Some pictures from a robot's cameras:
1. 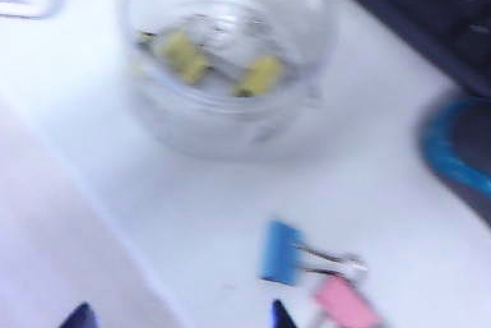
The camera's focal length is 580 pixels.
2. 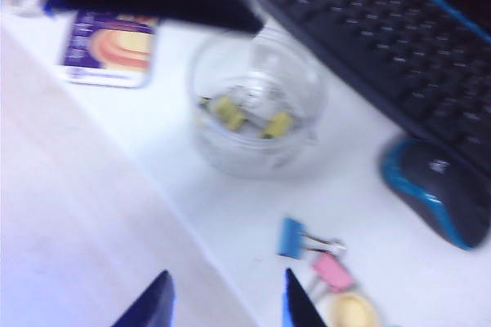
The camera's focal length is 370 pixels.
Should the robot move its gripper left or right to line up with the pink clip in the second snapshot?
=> Right.
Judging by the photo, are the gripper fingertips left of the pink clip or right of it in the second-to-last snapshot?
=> Left.
